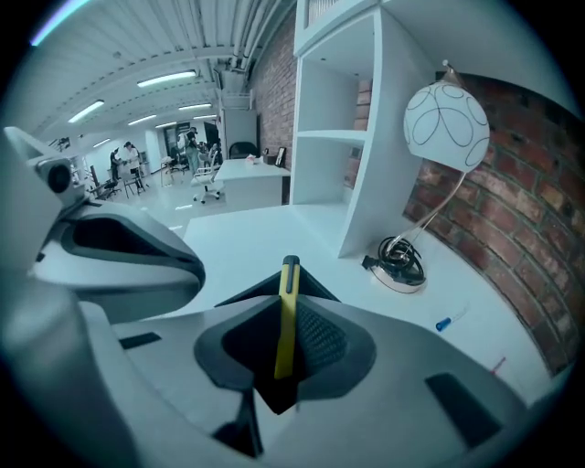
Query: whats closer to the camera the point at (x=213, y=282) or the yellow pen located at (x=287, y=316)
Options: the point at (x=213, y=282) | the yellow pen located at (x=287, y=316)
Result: the yellow pen located at (x=287, y=316)
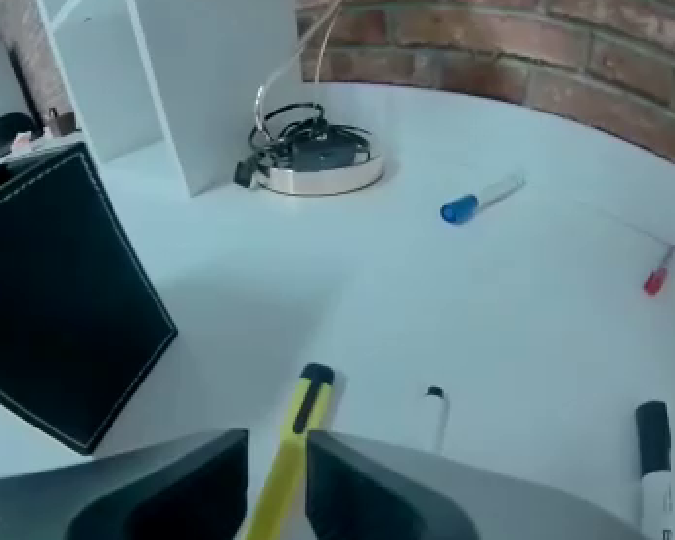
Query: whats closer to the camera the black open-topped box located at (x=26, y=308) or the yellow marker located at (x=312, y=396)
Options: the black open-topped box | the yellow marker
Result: the black open-topped box
